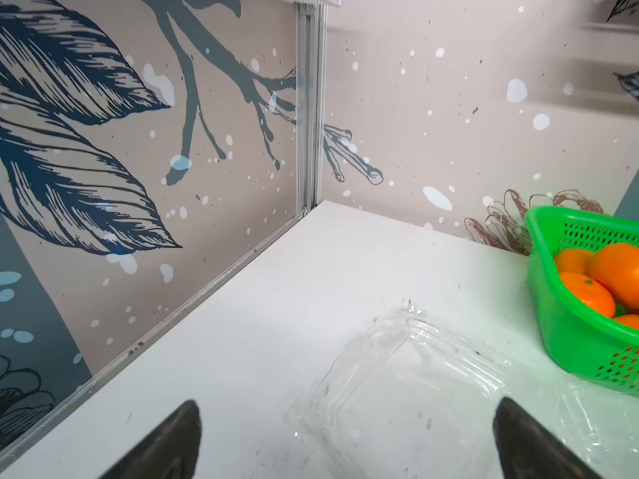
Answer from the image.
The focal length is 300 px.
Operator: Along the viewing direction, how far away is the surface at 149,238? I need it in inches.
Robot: The camera is 14.7in from the surface at 149,238.
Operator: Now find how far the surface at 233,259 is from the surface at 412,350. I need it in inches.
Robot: I'd say 13.0in.
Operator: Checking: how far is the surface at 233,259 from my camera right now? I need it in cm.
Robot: Depth: 52.6cm.
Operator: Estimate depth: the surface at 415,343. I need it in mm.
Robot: I'd say 336mm.
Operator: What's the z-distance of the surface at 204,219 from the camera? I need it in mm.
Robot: Close to 445mm.
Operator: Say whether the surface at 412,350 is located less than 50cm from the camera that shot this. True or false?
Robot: True
